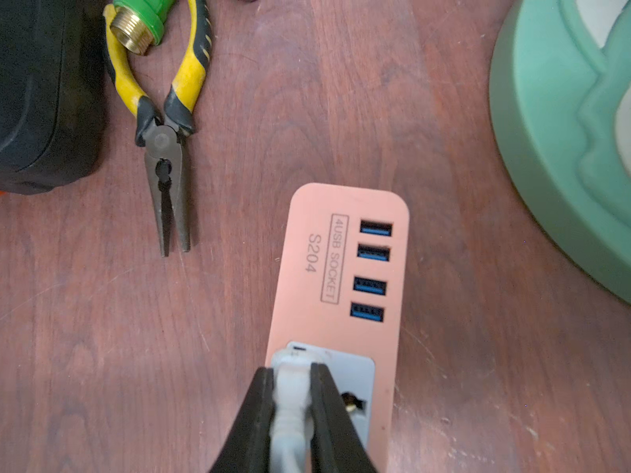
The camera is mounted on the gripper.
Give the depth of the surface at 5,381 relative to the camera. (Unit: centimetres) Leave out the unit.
13.4
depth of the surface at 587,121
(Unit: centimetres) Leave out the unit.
11.5
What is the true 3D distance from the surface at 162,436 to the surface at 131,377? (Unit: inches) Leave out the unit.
1.2
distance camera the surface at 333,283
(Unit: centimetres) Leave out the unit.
10.4
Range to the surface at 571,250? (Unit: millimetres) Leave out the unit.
127
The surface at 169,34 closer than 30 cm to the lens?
yes
